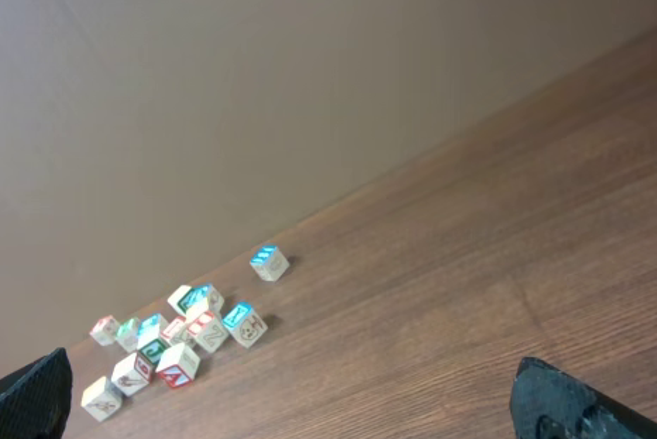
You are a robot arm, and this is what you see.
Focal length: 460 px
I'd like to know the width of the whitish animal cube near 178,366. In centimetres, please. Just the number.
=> 3.9
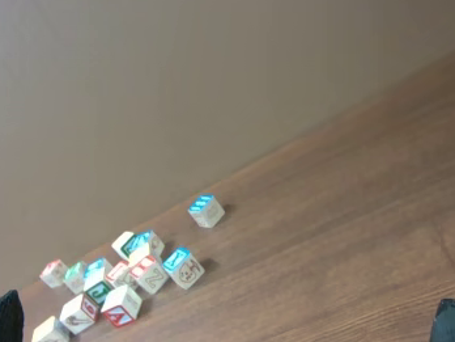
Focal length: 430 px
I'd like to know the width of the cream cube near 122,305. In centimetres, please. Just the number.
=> 4.0
